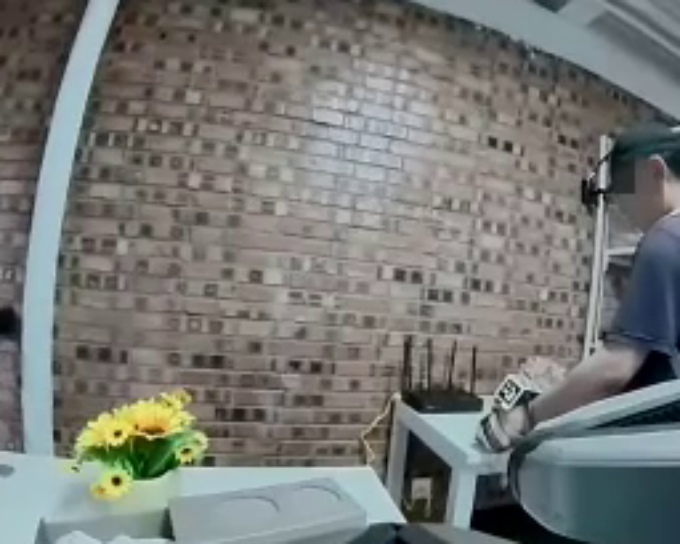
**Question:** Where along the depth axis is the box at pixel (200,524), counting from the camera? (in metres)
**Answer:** 0.412 m

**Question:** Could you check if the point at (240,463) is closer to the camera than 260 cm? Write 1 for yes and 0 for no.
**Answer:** 1

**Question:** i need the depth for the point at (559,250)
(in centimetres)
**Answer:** 163.0 cm

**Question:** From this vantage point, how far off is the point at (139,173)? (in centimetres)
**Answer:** 134.3 cm

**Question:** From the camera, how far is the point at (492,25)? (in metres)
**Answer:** 1.623 m

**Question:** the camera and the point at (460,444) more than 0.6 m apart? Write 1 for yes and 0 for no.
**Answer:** 1

